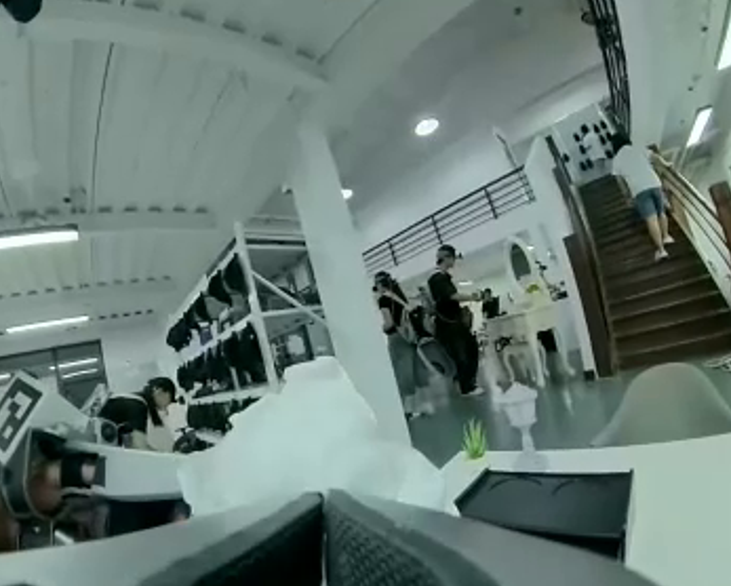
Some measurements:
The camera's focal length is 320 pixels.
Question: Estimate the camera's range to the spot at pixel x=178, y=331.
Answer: approximately 257 cm

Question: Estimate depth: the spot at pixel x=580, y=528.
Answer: approximately 28 cm

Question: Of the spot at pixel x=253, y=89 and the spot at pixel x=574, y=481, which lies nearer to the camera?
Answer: the spot at pixel x=574, y=481

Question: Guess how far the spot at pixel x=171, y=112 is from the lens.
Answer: approximately 171 cm

